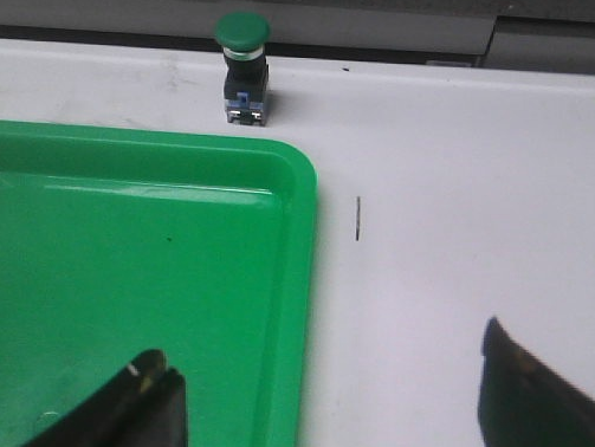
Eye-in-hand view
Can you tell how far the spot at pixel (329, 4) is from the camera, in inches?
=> 17.7 inches.
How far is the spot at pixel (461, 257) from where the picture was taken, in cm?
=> The spot at pixel (461, 257) sits about 38.0 centimetres away.
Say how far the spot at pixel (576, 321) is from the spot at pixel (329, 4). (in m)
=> Straight line: 0.287 metres.
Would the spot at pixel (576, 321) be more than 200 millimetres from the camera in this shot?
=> Yes
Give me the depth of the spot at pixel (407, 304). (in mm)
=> Estimated at 359 millimetres.
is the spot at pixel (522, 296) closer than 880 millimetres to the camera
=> Yes
